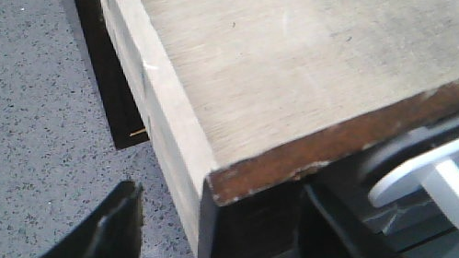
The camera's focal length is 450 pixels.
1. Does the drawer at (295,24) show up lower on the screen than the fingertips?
No
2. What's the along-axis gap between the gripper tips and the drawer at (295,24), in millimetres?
~147 millimetres
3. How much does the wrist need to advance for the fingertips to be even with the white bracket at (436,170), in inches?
~1.2 inches
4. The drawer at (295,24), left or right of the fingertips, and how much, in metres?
Right: 0.043 metres
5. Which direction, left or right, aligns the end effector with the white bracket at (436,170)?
Right
